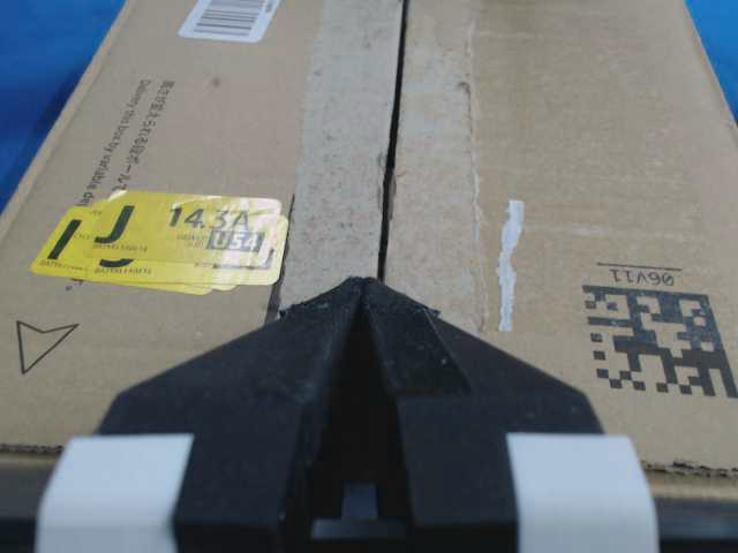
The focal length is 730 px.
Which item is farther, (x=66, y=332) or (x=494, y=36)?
(x=494, y=36)

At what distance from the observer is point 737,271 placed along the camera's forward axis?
0.199 meters

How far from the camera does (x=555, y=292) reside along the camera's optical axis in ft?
0.629

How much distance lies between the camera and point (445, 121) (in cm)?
24.7

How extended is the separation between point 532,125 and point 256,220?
0.101 metres

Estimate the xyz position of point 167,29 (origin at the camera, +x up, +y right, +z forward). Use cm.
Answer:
(9.5, -7.3, 28.7)

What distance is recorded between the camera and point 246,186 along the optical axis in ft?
0.728

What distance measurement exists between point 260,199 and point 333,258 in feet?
0.110

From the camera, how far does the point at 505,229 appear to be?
8.23 inches

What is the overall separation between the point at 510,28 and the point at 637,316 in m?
0.148

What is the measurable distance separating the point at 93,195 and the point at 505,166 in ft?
0.413

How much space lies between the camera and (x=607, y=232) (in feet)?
0.688

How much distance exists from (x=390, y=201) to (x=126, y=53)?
12.7 centimetres

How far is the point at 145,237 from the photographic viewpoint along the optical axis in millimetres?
205

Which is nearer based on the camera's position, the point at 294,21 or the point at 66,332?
the point at 66,332

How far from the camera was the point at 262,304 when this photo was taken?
0.623ft

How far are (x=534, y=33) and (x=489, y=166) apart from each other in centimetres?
8.6

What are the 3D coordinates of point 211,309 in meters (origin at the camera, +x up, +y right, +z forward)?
(-0.010, -0.037, 0.186)

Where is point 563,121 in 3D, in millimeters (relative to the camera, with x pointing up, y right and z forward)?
(51, 70, 247)

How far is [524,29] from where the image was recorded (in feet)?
0.946

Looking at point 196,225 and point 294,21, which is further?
point 294,21
